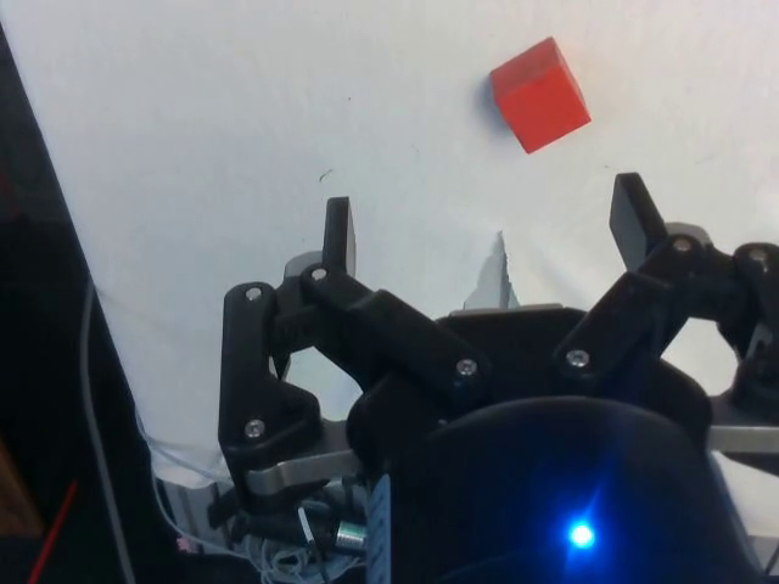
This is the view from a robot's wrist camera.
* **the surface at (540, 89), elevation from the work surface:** 5.1 centimeters
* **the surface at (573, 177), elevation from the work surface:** 0.0 centimeters
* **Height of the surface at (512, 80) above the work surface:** 3.6 centimeters
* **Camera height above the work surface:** 53.1 centimeters
